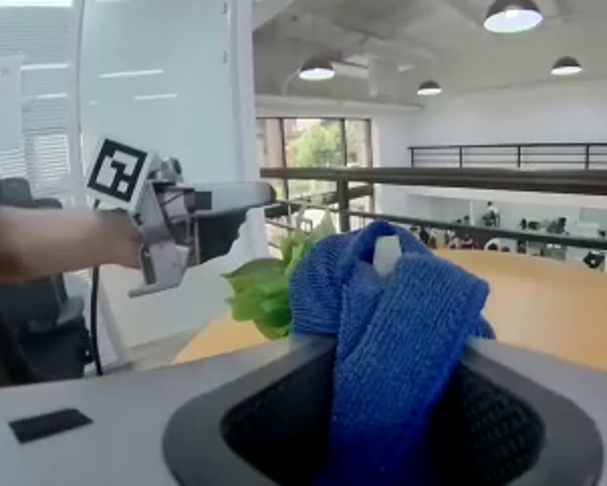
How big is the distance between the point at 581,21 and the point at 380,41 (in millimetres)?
4072

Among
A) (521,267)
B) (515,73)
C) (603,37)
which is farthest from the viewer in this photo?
(515,73)

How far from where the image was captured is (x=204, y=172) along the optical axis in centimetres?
196.8

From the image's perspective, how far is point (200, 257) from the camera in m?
0.369

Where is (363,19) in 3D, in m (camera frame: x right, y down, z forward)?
(0.877, -3.880, 4.374)

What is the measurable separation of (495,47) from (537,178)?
634.3 cm

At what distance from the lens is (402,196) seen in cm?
778.7

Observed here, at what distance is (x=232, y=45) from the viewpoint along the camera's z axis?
5.928ft

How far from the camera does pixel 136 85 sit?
1.622m

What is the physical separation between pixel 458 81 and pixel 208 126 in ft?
20.267

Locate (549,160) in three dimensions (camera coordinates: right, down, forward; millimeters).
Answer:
(4891, -1530, 4681)

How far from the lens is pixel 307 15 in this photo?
4072 millimetres

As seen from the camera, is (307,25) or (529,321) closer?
(529,321)

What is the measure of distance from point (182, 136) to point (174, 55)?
0.501m

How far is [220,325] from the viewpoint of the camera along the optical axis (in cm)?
71.7

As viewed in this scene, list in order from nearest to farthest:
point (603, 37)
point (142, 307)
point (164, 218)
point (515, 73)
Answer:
point (164, 218)
point (142, 307)
point (603, 37)
point (515, 73)

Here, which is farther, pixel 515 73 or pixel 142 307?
pixel 515 73

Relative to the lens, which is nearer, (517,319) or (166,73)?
(517,319)

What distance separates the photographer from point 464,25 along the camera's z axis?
4.179 meters

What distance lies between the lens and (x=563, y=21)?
3416 millimetres

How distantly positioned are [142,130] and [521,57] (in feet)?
21.751

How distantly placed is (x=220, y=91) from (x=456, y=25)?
5.072 m

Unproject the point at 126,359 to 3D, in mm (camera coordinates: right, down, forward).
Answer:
(-1155, 766, 1941)
